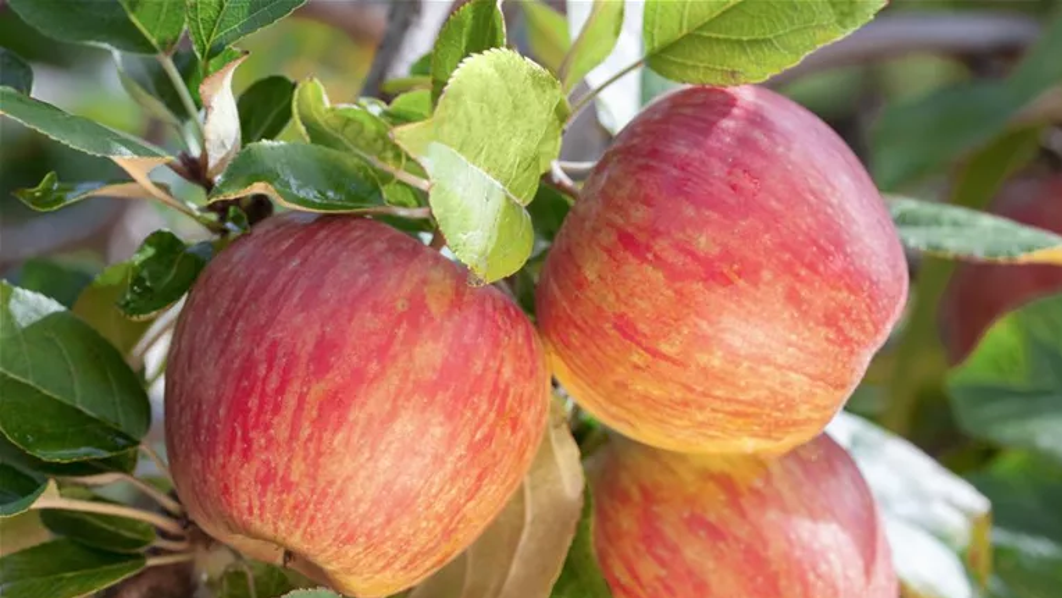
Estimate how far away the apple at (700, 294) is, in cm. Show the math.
Endpoints: (536, 287), (908, 287)
Real span ≈ 6.9 cm
Span in the image = 908 − 536 = 372 px
Focal length ≈ 3970 px
Distance = focal length × real span / span in the image = 3970 × 6.9 / 372 = 73.6 cm
